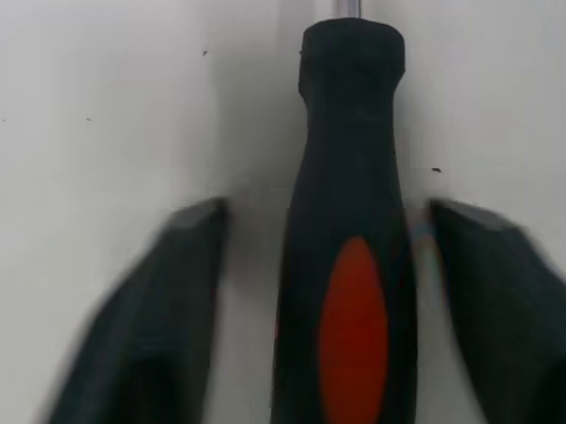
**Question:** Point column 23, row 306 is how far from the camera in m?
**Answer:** around 0.10 metres

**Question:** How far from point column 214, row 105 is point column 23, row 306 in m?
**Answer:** around 0.06 metres

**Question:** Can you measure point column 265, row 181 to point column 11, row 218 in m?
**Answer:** around 0.05 metres

